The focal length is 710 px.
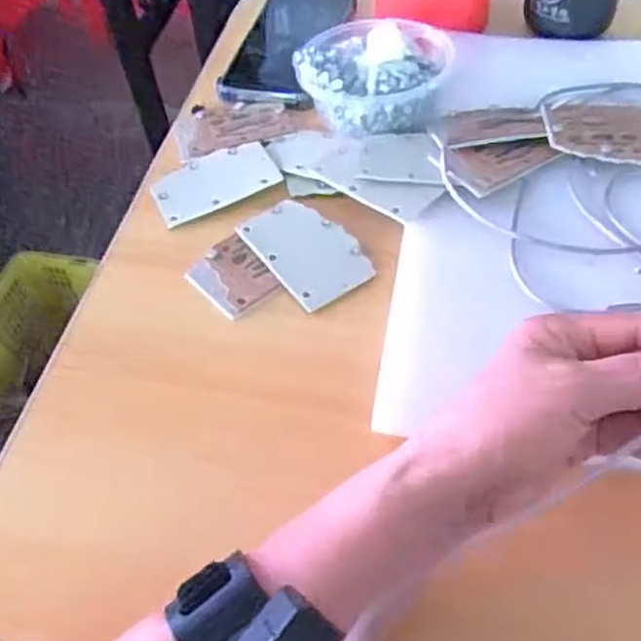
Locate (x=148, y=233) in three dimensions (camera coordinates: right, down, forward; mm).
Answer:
(-113, -57, 473)

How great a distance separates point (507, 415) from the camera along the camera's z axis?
27.9 cm

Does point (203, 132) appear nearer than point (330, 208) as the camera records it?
No

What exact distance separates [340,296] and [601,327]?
16.9 centimetres

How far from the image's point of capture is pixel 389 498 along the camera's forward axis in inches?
10.86

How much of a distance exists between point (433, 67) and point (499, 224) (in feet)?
0.433

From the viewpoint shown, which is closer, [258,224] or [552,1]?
[258,224]

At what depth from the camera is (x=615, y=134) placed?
0.468 meters

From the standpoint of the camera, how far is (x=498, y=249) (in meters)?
0.430

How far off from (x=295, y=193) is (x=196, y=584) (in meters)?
0.287

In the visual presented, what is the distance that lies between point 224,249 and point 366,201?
97mm

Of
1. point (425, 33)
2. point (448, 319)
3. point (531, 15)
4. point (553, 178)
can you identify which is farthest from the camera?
point (531, 15)

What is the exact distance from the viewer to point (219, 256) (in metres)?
0.458

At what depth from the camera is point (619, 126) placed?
1.550ft

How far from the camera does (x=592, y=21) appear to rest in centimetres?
55.7

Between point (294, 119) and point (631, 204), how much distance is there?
249 millimetres

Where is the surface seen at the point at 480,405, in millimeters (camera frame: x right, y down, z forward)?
(64, 34, 284)

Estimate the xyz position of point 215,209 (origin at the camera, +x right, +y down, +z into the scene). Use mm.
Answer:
(-71, -75, 486)

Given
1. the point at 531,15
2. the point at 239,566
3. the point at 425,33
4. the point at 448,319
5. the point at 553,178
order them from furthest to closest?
1. the point at 531,15
2. the point at 425,33
3. the point at 553,178
4. the point at 448,319
5. the point at 239,566

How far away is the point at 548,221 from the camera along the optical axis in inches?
17.44

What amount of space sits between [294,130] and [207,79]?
0.324 feet

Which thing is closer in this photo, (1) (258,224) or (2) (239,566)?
(2) (239,566)

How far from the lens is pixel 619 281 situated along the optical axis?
0.408m
